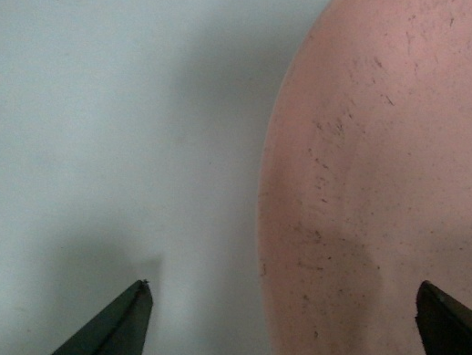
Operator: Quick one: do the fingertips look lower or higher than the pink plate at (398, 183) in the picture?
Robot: Lower
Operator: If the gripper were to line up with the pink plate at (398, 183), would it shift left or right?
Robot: Right
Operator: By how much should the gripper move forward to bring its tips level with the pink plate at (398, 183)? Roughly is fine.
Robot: 3 cm
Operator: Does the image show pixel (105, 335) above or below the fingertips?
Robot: Below
